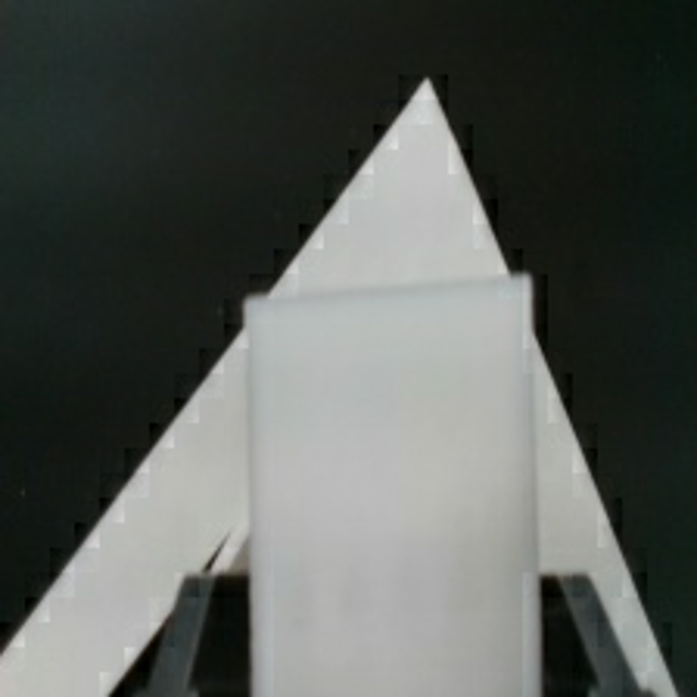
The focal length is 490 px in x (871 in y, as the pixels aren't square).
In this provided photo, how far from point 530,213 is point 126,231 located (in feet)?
0.39

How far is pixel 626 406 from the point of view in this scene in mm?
154

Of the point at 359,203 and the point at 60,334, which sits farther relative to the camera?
the point at 60,334

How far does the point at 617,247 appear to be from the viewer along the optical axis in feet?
0.49

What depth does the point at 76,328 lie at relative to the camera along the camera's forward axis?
0.467 ft

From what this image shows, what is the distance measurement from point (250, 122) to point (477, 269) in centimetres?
6.9

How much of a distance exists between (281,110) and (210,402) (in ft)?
0.18

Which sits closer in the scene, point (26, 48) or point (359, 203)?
point (359, 203)

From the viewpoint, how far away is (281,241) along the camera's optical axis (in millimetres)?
144

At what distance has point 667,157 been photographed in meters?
0.15

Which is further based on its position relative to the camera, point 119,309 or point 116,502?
point 119,309

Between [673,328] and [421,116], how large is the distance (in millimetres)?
95

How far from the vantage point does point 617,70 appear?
0.15 m

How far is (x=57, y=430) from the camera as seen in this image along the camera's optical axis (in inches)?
5.67

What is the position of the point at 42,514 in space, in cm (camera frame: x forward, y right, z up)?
(14.5, -9.2, -2.9)

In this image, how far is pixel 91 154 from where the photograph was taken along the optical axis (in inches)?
5.49

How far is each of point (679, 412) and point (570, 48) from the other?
73 mm

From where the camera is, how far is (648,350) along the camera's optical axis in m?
0.15

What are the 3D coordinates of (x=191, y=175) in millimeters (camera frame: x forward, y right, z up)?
(141, -47, 27)

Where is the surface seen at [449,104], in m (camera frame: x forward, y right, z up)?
(0.144, 0.028, 0.039)

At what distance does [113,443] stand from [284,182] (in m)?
0.07
